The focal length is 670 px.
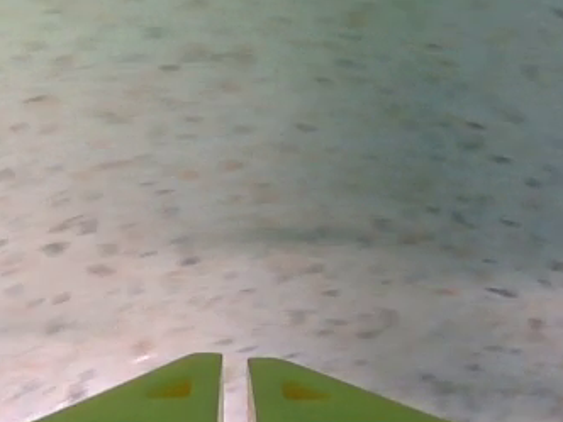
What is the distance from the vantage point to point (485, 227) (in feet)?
0.45

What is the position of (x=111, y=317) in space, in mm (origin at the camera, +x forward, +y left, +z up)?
(151, 39, -24)

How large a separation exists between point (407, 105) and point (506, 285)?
0.04 m

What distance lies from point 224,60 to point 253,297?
51 mm

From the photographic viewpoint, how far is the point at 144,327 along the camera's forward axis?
0.15m

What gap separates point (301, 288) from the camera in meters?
0.14

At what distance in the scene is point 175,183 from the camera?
145 millimetres

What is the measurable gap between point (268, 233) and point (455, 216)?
38 mm

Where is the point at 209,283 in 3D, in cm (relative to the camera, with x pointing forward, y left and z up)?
(14.7, 1.6, -1.6)

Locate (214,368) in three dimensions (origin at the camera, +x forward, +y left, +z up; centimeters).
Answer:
(8.8, 0.9, -2.0)

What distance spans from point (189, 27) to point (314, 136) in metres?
0.04

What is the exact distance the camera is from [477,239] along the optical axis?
13.8 cm

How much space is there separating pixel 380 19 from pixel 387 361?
0.233 feet

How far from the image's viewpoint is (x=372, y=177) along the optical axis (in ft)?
0.46

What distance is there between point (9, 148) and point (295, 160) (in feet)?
0.22

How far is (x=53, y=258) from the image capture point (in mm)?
151

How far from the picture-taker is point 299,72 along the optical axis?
13.8 centimetres

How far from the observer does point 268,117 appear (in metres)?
0.14
